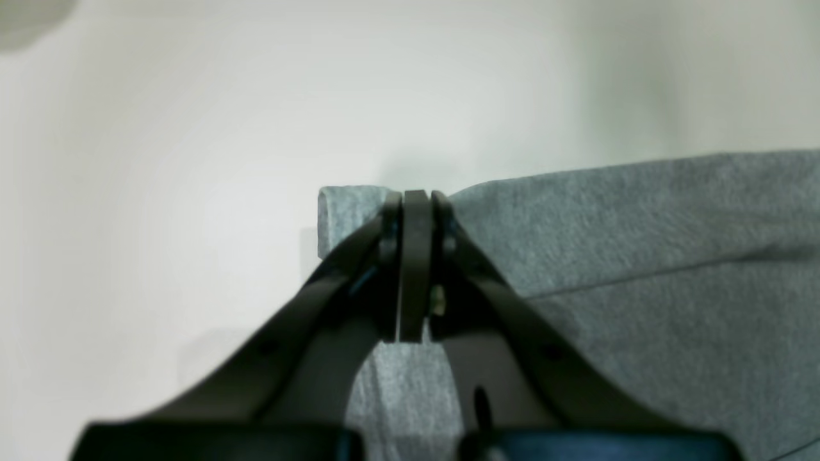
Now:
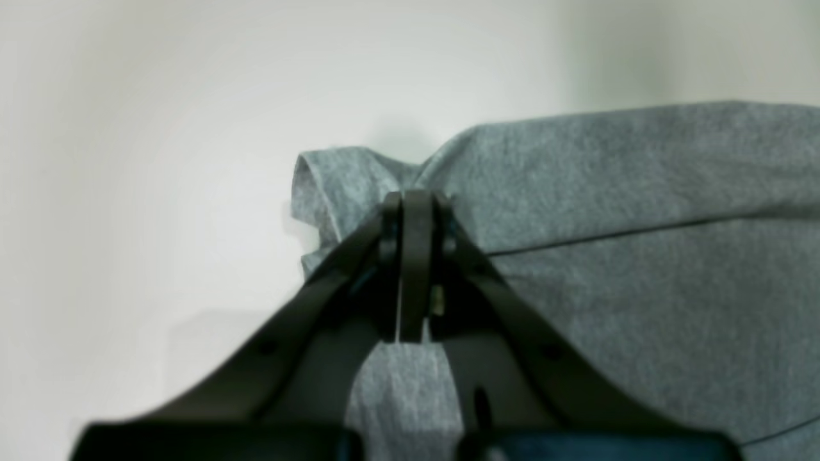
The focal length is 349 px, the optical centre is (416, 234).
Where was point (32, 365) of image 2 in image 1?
[77, 394]
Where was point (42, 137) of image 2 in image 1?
[91, 184]
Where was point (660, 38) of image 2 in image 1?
[655, 83]
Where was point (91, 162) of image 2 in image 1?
[135, 207]
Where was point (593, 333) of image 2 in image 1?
[598, 364]
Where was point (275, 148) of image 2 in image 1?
[301, 191]
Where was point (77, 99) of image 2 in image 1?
[123, 150]
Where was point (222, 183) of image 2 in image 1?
[252, 224]
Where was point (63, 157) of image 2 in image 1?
[110, 202]
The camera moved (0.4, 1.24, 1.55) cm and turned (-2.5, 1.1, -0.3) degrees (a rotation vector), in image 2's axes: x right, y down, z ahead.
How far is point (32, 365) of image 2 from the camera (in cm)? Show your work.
In image 1: (77, 394)
Lens distortion: too large to triangulate
Depth ≈ 17.0 cm
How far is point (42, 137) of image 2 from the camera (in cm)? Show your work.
In image 1: (91, 184)
Lens distortion: too large to triangulate
Depth ≈ 17.8 cm
